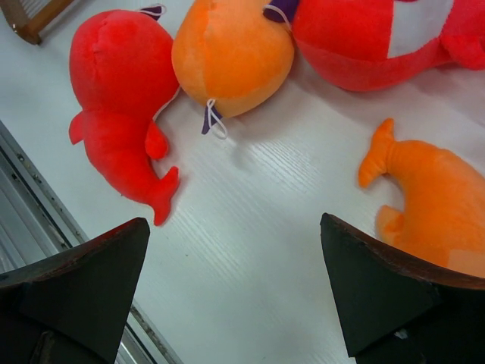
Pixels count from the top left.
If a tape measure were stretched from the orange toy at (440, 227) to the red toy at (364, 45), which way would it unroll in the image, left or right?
Left
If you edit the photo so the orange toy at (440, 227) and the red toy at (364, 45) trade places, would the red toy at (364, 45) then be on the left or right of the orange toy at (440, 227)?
Right
